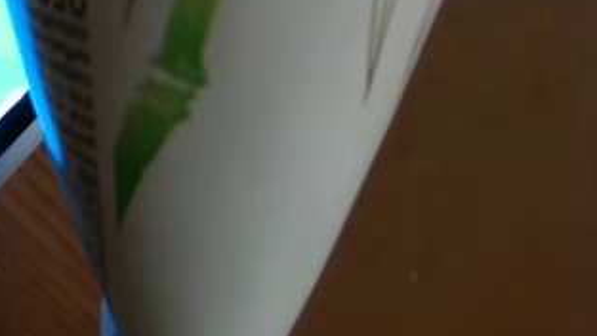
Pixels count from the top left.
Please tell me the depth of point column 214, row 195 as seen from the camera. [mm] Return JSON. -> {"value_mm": 62}
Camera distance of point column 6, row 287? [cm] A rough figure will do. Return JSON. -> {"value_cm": 22}
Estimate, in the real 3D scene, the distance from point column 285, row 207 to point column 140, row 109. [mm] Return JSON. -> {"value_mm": 18}
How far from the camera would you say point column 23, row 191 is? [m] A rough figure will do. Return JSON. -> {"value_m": 0.23}
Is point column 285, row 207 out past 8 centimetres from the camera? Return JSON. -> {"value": false}
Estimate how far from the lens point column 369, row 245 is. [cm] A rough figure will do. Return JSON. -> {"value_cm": 31}
